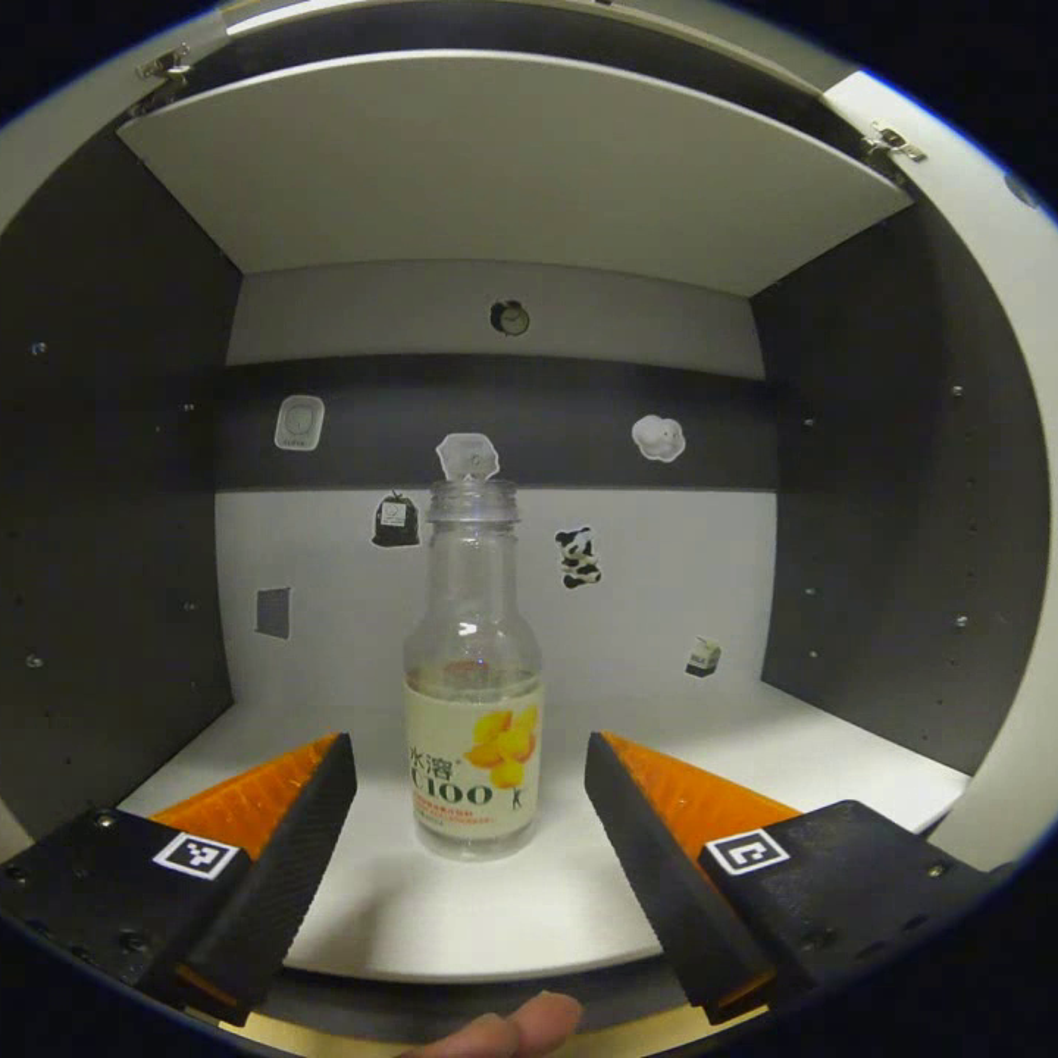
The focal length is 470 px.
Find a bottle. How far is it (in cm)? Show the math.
Pixel: (475, 659)
Edges: (406, 670), (541, 667)
Apparent span = √((541 - 406)² + (670 - 667)²) = 135 px
Actual span ≈ 5.2 cm
Depth = focal length × actual span / apparent span = 470 × 5.2 / 135 = 18.1 cm
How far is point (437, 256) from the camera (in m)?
0.32
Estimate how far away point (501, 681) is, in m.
0.17
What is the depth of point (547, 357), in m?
0.33
